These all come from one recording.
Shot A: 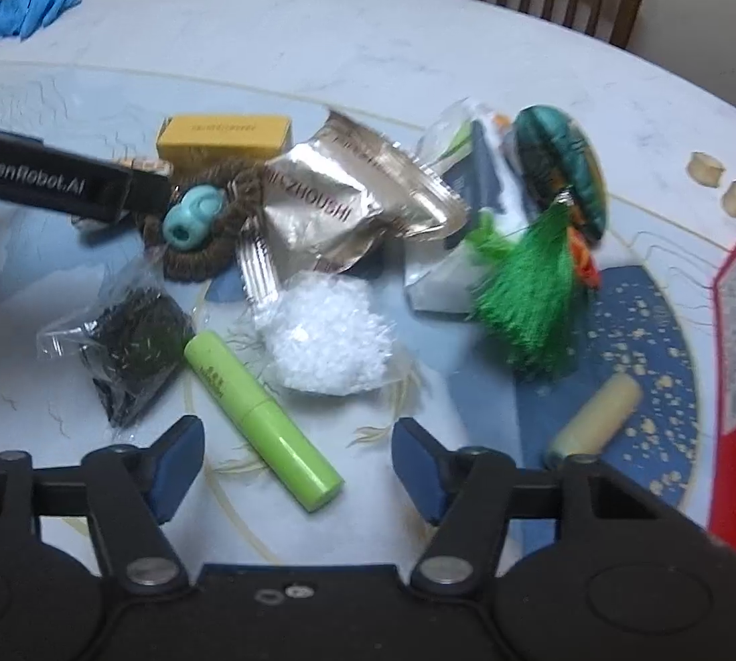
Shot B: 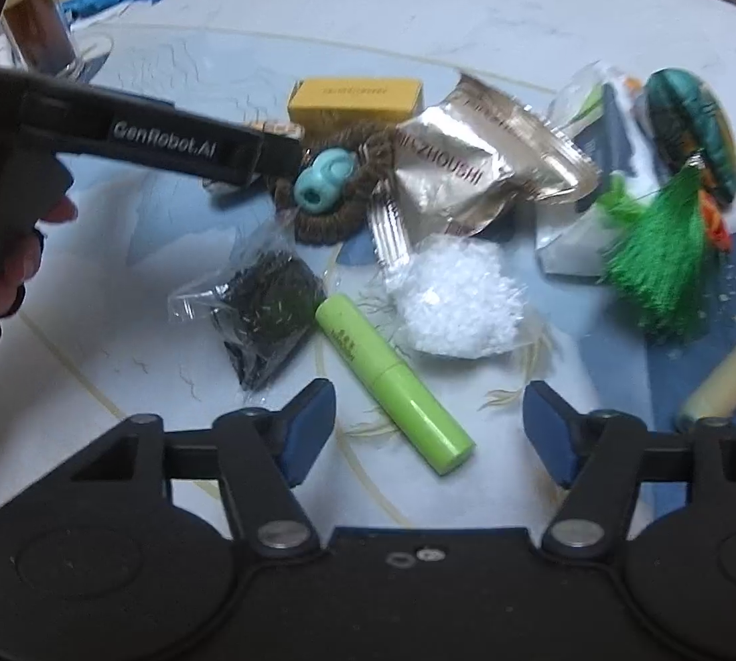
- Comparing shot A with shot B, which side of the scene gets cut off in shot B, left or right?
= right
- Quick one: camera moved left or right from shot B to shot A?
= right
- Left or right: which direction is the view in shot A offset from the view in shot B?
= right
